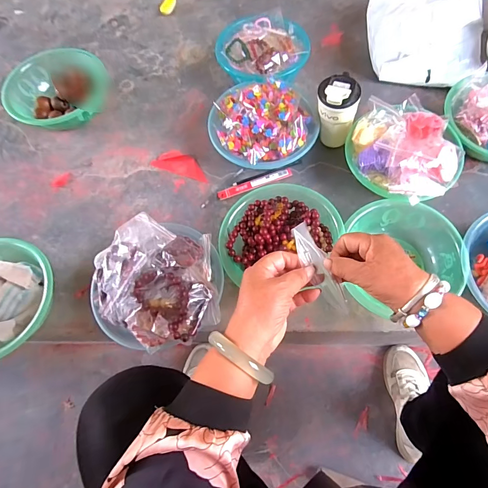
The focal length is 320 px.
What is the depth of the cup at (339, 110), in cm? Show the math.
Opposite edges: (339, 73), (339, 147)
Actual size ≈ 16.2 cm
Size in pixels = 147 - 73 = 74 px
Distance = focal length · actual size / size in pixels = 320 · 16.2 / 74 = 70.1 cm
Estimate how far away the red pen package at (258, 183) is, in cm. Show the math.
Opposite edges: (217, 196), (291, 171)
Actual size ≈ 17.7 cm
Size in pixels = √((291 - 217)² + (196 - 171)²) = 78 px
Distance = focal length · actual size / size in pixels = 320 · 17.7 / 78 = 72.6 cm
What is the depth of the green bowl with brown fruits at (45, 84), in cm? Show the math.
Opposite edges: (0, 91), (108, 91)
Actual size ≈ 26.8 cm
Size in pixels = 108 - 0 = 108 px
Distance = focal length · actual size / size in pixels = 320 · 26.8 / 108 = 79.4 cm
